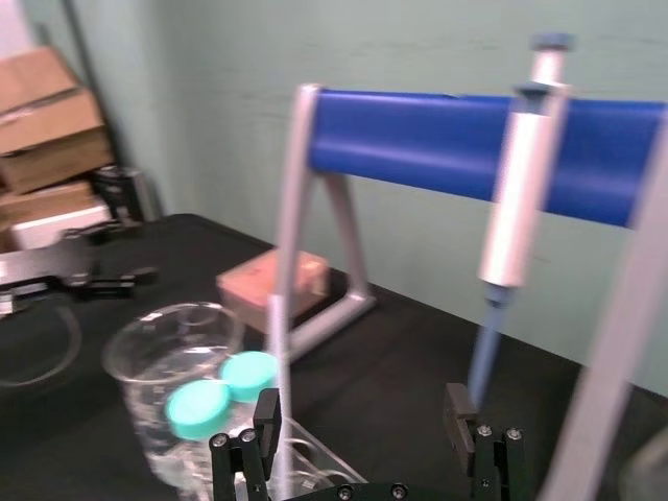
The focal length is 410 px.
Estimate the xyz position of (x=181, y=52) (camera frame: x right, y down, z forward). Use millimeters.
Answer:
(-459, -597, 1190)

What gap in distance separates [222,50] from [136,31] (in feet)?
1.625

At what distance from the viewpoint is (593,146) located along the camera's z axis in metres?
0.238

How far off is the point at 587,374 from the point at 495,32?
1.748 feet

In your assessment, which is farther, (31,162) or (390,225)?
(31,162)

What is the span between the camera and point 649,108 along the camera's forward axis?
0.222m

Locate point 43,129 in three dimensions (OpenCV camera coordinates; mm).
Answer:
(-1087, -469, 1500)

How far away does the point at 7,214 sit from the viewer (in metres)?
1.499

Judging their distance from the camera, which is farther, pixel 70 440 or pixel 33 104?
pixel 33 104

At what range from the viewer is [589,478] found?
25.9 centimetres

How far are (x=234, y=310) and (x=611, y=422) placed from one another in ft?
1.333

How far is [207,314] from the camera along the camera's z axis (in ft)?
1.140

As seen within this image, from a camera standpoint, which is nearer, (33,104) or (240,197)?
(240,197)

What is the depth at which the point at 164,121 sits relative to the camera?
1.423 metres

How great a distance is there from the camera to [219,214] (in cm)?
140.4

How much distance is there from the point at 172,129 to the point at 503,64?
1150 millimetres

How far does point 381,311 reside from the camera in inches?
20.72

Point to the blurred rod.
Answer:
(280,366)
